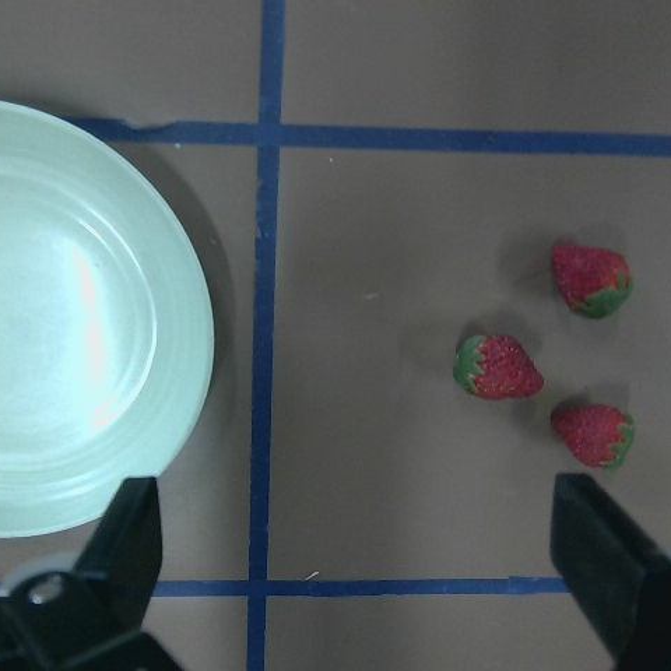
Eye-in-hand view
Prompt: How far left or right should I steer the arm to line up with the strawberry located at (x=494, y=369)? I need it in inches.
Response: Close to 2.7 inches to the right.

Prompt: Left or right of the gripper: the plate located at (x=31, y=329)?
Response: The plate located at (x=31, y=329)? left.

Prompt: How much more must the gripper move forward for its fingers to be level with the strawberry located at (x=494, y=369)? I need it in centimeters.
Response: Around 13.8 centimeters to go.

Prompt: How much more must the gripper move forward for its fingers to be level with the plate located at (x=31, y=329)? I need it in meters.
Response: 0.143 meters forward.

